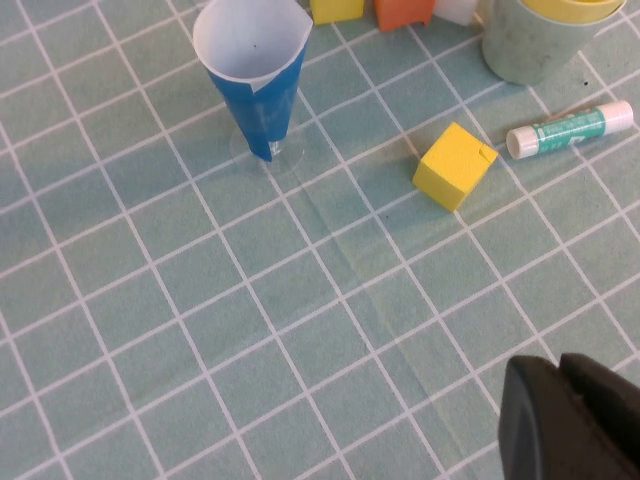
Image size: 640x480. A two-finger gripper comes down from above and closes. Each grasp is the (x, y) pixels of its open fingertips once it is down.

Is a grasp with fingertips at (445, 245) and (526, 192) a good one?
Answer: No

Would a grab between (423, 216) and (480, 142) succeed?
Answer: Yes

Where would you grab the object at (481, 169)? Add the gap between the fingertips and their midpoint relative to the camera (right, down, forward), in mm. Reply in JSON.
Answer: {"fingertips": [[415, 152], [485, 202]], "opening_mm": 58, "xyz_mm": [85, -46, 404]}

